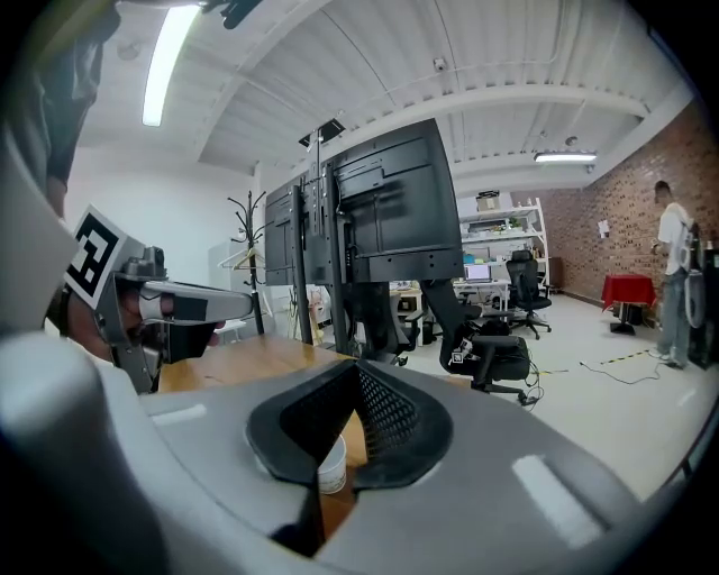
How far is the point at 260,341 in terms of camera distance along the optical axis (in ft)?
2.482

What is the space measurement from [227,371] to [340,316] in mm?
458

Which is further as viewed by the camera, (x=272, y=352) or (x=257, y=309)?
(x=257, y=309)

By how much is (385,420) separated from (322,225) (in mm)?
699

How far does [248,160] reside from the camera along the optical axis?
201.9 cm

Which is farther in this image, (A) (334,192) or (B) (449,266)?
(A) (334,192)

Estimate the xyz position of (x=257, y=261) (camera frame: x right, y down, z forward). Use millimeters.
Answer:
(-767, -155, 1175)

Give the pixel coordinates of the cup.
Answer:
(331,465)

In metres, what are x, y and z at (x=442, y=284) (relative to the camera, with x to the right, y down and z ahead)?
(0.602, 0.024, 1.147)

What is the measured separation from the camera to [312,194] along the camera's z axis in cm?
69.8

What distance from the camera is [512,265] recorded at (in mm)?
2012

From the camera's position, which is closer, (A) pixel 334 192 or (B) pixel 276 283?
(A) pixel 334 192

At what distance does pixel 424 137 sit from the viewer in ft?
1.732

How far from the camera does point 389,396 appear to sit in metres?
0.077

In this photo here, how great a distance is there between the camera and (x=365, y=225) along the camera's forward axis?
2.200 ft

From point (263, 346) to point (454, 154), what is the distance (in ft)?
11.564

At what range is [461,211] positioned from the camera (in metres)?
2.786

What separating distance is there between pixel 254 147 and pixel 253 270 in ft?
6.838
